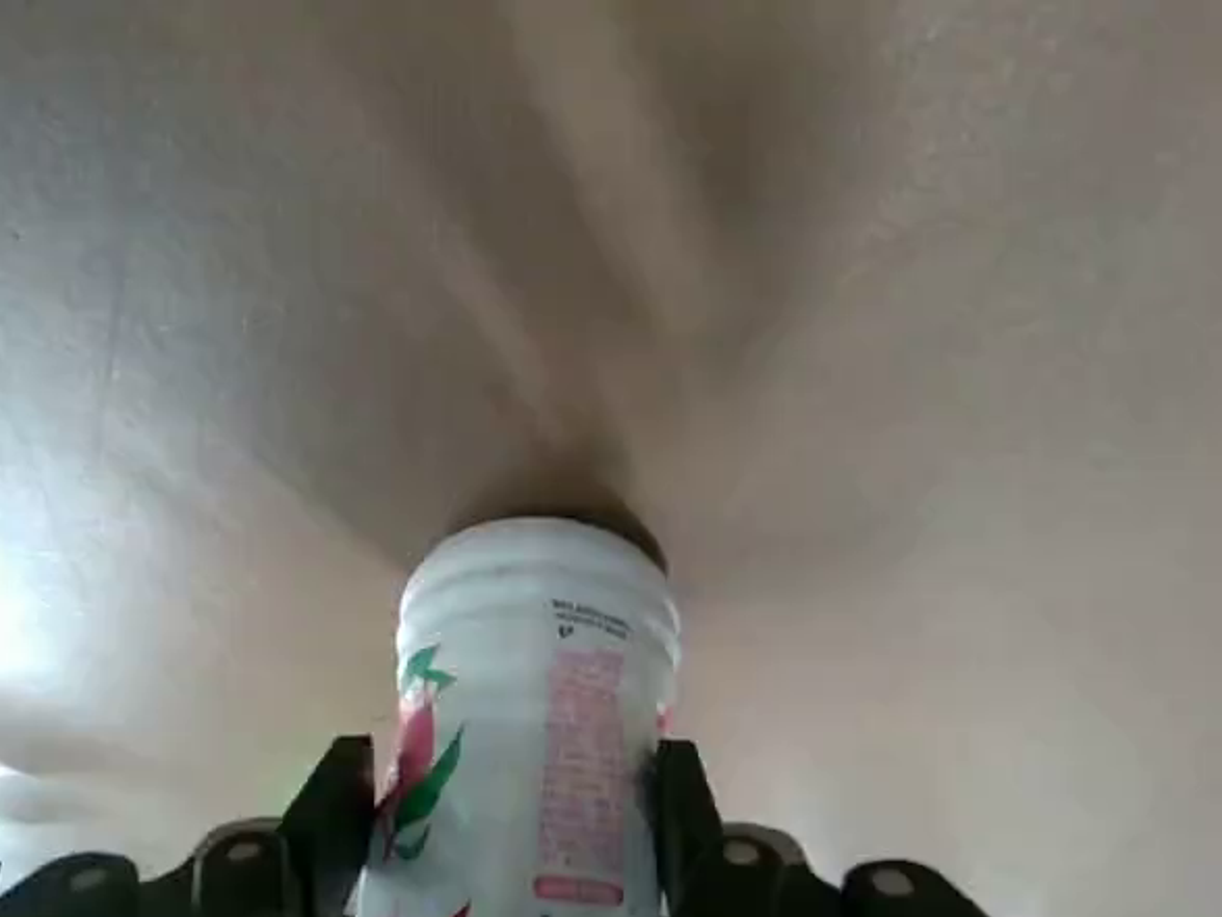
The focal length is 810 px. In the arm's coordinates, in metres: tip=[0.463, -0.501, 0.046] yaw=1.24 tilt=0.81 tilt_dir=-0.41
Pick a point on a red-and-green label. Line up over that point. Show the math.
Red-and-green label: pixel (518, 728)
Going straight down, the gripper lands at: (546, 546)
Offset right in the image ≈ 0.002 m
Offset up in the image ≈ 0.027 m (measured parallel to the ground, though from here the point appears below the landing spot)
Image right, in the arm's axes = (cos(yaw), sin(yaw)) = (cos(1.24), sin(1.24)) = (0.325, 0.946)
Image up, in the arm's axes = (-sin(yaw), cos(yaw)) = (-0.946, 0.325)
Move = offset right * image right + offset up * image up = 0.002 * (0.325, 0.946) + 0.027 * (-0.946, 0.325) = (-0.025, 0.011) m
New position = tip + move = (0.463, -0.501) + (-0.025, 0.011) = (0.438, -0.490) m
Distance to move = sqrt((-0.025)^2 + 0.011^2) = 0.027 m
Lined up before the move (within 0.02 m)? 0.027 >= 0.02, so no
